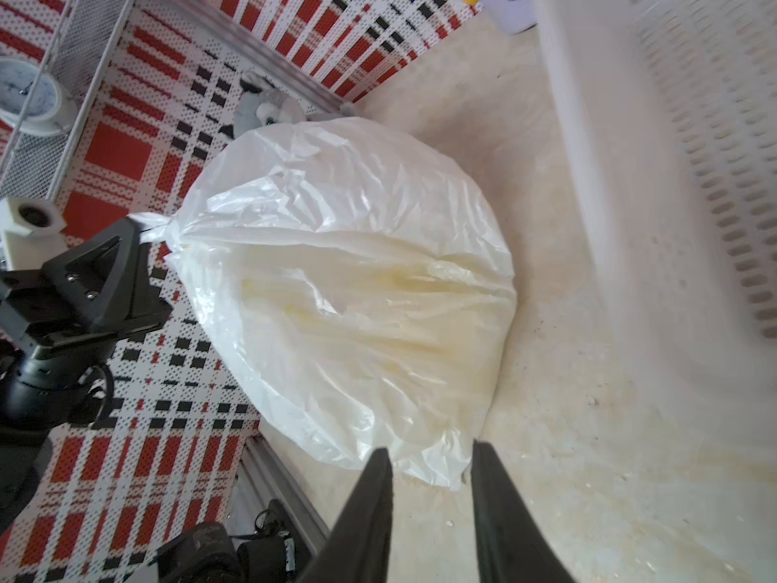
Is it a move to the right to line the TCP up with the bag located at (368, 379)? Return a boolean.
False
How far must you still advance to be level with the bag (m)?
About 0.111 m.
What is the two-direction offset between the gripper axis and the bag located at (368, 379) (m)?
0.042 m left, 0.065 m down.
